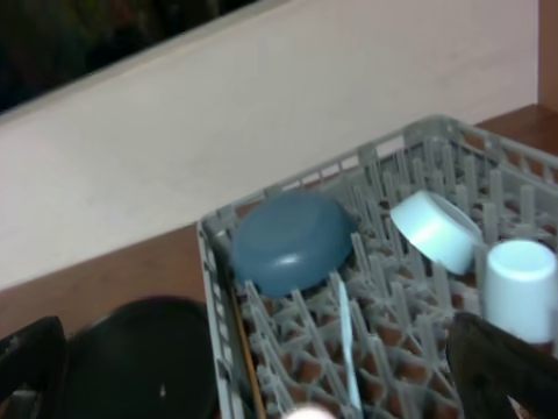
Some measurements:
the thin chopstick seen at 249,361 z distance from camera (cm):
49.8
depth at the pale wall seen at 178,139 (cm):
78.5
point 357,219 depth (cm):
67.8
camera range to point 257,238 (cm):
56.2
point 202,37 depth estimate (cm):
69.6
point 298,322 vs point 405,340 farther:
point 298,322
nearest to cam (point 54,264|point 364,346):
point 364,346
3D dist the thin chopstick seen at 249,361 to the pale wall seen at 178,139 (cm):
48.4
